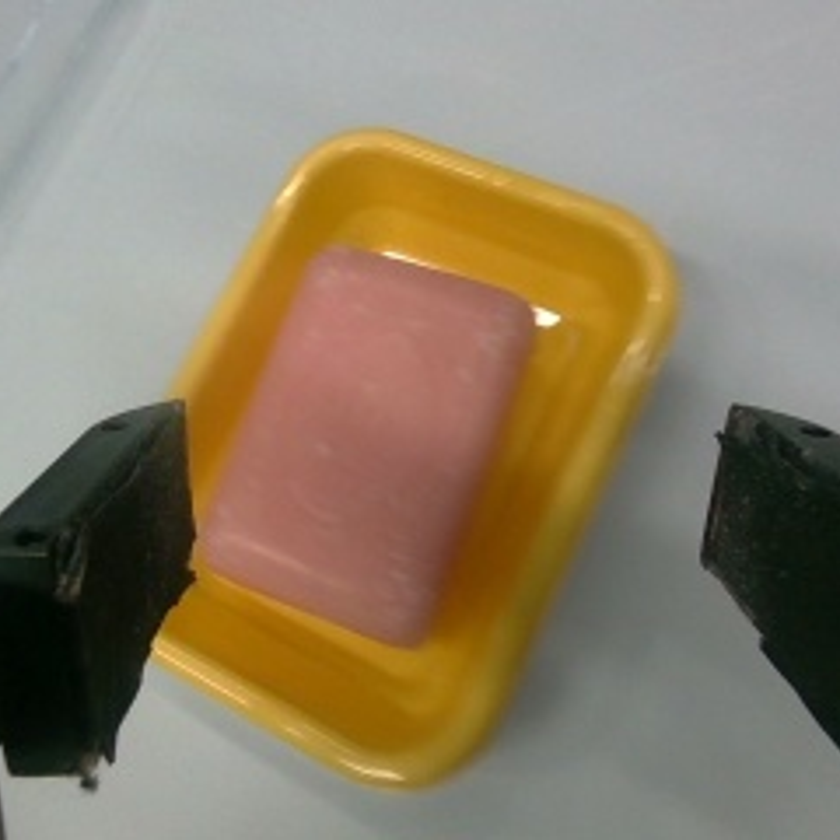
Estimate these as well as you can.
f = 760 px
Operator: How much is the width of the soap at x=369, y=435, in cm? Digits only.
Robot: 4.9
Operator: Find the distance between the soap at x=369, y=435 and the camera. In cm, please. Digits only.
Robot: 15.3
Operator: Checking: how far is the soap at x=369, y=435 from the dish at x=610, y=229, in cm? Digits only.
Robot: 6.8
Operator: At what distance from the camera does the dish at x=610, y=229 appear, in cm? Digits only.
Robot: 16.1
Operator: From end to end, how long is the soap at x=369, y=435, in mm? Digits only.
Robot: 75
